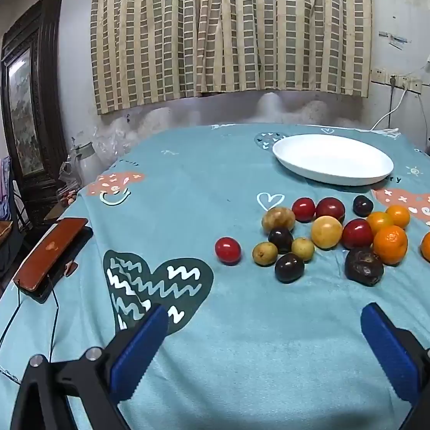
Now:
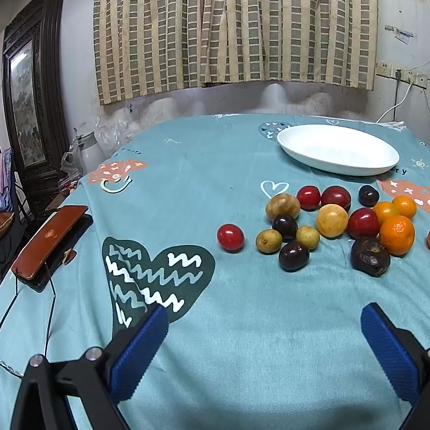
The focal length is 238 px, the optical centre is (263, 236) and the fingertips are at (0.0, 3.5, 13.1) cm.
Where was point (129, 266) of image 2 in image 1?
[130, 279]
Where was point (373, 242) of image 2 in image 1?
[367, 252]
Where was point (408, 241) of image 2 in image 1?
[401, 250]
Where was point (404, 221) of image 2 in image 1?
[397, 231]
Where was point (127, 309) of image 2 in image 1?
[129, 320]
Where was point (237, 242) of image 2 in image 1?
[234, 255]
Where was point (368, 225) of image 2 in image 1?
[361, 235]
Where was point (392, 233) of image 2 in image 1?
[385, 243]
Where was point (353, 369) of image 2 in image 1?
[347, 376]
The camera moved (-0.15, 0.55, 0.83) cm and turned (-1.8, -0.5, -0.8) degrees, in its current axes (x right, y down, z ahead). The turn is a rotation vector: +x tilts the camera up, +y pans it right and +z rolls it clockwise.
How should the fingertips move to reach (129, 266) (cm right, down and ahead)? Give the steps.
In image 1: (130, 279)
Lens distortion: too large to triangulate
Depth ~ 23.4 cm
Right of the camera ~ -15.0 cm
Down from the camera ~ 3.3 cm
Offset = (right, down, depth) - fingertips = (-15.0, 3.3, 23.4) - (0.0, 3.5, 13.1) = (-15.0, -0.2, 10.3) cm
Between the fingers? no
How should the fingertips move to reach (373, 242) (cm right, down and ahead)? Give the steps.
In image 1: (367, 252)
Lens distortion: too large to triangulate
Depth ~ 23.7 cm
Right of the camera ~ 11.8 cm
Down from the camera ~ 0.6 cm
Offset = (right, down, depth) - fingertips = (11.8, 0.6, 23.7) - (0.0, 3.5, 13.1) = (11.8, -2.9, 10.6) cm
Between the fingers? no
